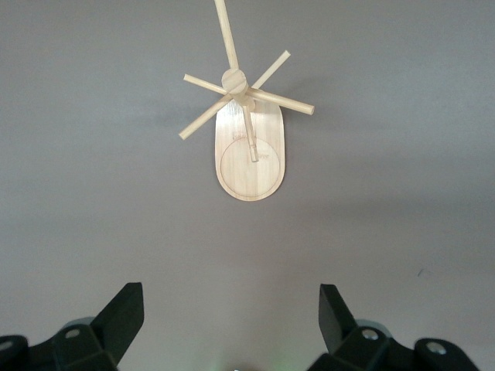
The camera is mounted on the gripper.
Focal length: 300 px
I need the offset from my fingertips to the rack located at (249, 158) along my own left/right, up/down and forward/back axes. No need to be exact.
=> For the tool tip to get to the rack located at (249, 158), move it 0 inches right, 3 inches up and 17 inches forward.
